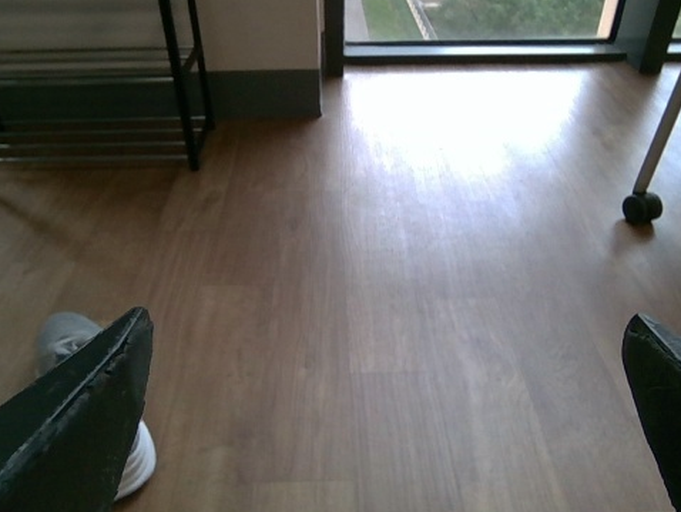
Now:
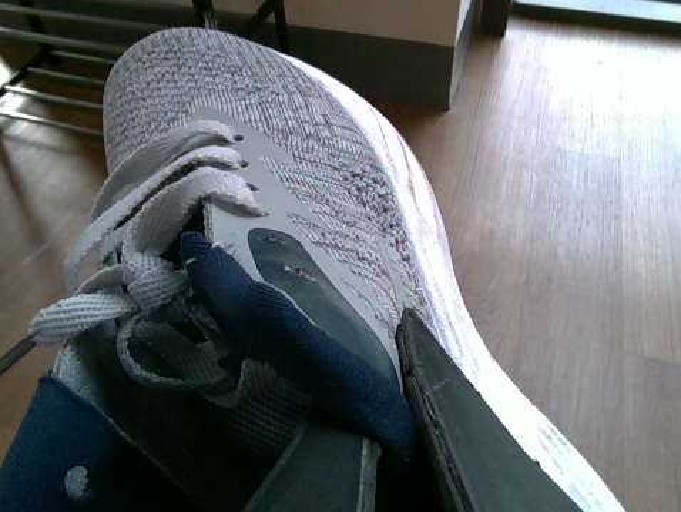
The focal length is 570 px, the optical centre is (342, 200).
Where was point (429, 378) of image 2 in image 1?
on the gripper
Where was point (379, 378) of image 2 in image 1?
on the gripper
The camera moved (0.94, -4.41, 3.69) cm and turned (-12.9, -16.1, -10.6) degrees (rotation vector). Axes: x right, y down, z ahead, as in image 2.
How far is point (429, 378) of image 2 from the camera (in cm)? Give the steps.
In image 1: it moves with the camera, so can't triangulate
Depth: about 7.6 cm
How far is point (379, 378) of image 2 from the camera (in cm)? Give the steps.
In image 1: it moves with the camera, so can't triangulate
Depth: about 7.3 cm
